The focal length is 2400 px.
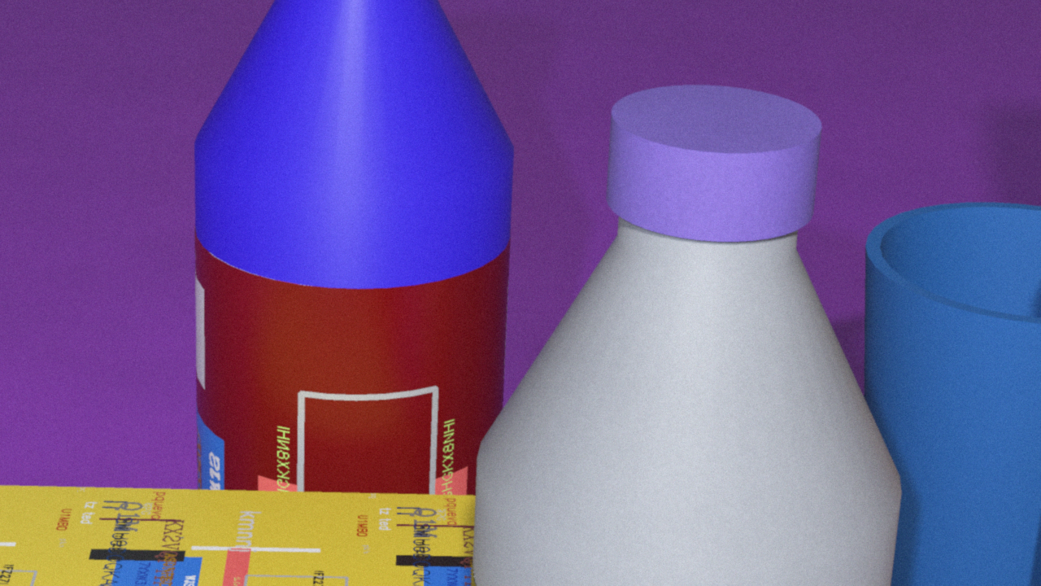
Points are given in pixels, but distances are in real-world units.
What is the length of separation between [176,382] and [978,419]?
279 millimetres

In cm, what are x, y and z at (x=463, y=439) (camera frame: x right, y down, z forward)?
(-1.2, 3.0, 49.4)

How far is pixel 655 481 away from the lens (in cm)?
33.7

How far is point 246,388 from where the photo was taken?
0.485 meters

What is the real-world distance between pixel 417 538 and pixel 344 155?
0.075 metres

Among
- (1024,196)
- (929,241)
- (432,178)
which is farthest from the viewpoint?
(1024,196)

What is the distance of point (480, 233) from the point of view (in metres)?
0.479

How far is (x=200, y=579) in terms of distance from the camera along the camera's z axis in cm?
43.9

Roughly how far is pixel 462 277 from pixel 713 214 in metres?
0.151

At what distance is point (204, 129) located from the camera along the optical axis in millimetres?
486

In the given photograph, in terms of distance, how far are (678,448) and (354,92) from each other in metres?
0.151

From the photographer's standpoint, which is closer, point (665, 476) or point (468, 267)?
point (665, 476)

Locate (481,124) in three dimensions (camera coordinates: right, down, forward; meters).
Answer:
(-0.008, -0.034, 0.480)

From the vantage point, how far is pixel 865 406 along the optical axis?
0.358 metres

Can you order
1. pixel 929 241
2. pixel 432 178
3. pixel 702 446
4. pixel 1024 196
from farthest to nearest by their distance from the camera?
pixel 1024 196 > pixel 929 241 > pixel 432 178 > pixel 702 446

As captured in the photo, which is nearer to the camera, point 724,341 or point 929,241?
point 724,341

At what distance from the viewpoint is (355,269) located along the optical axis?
468 millimetres

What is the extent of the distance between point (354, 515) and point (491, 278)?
5.8 centimetres

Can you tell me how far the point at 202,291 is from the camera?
491mm

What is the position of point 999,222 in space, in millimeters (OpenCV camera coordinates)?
(104, -15, 522)

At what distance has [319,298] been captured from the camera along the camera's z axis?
0.470 meters

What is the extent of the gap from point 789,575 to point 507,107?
1.944 feet

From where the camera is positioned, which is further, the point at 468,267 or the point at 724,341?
the point at 468,267
